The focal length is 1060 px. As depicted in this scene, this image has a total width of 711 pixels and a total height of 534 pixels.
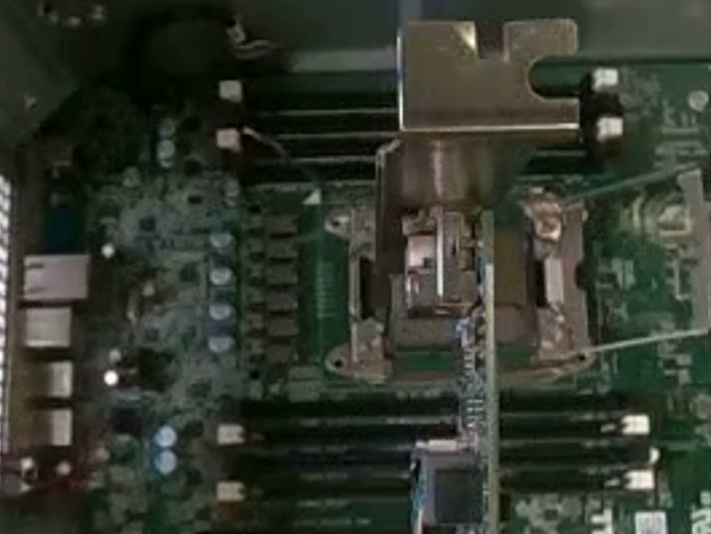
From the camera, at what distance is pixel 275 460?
0.398 meters

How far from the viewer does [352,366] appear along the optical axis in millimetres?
407

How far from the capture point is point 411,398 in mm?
403

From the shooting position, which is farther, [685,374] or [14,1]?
[685,374]

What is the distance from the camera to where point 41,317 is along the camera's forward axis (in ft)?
1.281

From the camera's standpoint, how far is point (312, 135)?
1.419 feet

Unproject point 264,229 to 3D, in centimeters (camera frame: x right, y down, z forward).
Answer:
(-3.6, -1.4, 42.5)

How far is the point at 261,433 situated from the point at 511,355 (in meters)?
0.100

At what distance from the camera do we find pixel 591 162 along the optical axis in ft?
1.389

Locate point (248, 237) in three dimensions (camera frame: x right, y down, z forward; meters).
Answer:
(-0.043, -0.011, 0.424)

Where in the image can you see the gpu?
(452,309)

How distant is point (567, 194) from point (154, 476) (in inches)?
7.72

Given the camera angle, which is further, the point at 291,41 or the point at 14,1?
the point at 291,41

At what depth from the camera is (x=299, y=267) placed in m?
0.420

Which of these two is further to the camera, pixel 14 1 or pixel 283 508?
pixel 283 508

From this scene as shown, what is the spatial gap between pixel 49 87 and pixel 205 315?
0.103 meters

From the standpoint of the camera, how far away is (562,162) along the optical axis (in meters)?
0.425

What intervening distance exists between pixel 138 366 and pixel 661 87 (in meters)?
0.238
